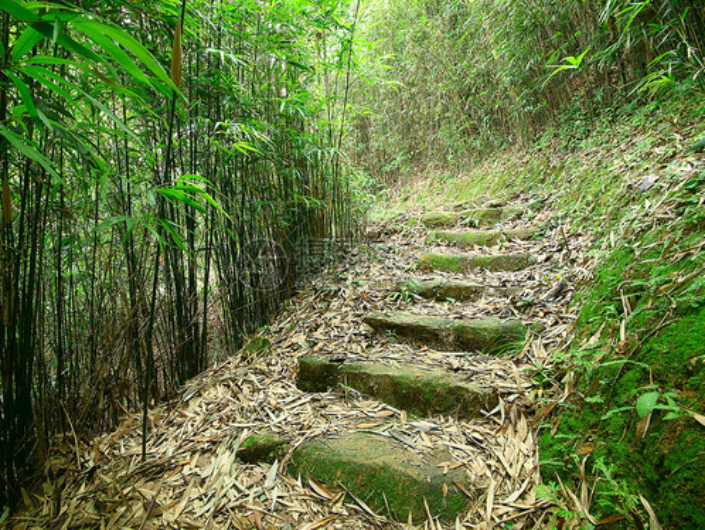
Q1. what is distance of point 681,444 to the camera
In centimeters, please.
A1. 98.1

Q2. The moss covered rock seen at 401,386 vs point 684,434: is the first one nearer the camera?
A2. No.

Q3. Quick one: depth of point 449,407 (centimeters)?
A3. 148.1

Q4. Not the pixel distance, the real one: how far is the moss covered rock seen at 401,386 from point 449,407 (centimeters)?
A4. 18.8

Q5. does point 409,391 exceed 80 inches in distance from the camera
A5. No.

